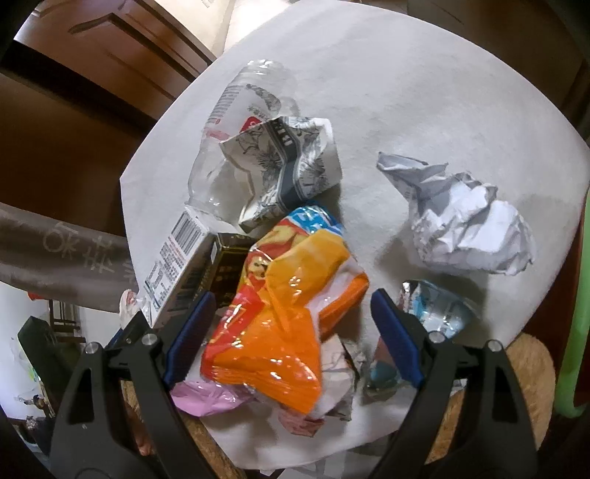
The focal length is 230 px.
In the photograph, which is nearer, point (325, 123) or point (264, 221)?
point (325, 123)

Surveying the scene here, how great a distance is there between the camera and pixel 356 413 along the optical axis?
0.119 meters

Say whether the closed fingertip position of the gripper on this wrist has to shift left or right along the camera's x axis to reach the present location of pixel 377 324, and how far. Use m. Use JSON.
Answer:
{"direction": "right", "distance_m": 0.040}

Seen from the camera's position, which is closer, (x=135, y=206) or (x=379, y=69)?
(x=379, y=69)

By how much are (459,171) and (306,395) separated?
163 mm

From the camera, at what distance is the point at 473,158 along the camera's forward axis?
0.392ft

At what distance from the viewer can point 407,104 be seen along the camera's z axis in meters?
0.148

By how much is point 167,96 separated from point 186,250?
1.993 ft

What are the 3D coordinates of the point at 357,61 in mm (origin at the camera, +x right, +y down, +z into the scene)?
(68, -176, 177)

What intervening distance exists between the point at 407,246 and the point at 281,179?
0.303 feet

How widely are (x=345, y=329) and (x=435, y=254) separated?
76 millimetres

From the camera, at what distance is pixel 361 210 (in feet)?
0.493

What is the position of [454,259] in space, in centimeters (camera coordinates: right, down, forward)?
(7.8, 1.3, 8.8)

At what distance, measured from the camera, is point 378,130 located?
156 millimetres

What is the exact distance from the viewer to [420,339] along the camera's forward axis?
0.068 metres

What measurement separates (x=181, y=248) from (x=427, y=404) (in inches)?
6.17

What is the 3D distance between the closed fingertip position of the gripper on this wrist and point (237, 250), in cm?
4.8

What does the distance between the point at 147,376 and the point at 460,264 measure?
0.134 m

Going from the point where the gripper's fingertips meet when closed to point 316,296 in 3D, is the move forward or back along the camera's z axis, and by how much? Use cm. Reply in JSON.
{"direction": "back", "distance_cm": 2.9}

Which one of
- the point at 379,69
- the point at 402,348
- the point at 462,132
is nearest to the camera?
the point at 402,348

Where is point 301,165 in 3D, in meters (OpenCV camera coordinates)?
(0.006, -0.041, 0.133)

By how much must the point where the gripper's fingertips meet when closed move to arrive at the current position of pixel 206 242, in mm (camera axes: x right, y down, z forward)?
(-56, -30, 9)

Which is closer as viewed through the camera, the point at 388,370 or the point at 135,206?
the point at 388,370

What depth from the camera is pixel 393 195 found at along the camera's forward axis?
14.3cm

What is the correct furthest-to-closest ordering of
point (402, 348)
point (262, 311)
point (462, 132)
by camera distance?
point (462, 132) > point (262, 311) > point (402, 348)

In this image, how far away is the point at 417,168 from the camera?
0.100 meters

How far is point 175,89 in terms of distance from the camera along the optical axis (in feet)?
1.767
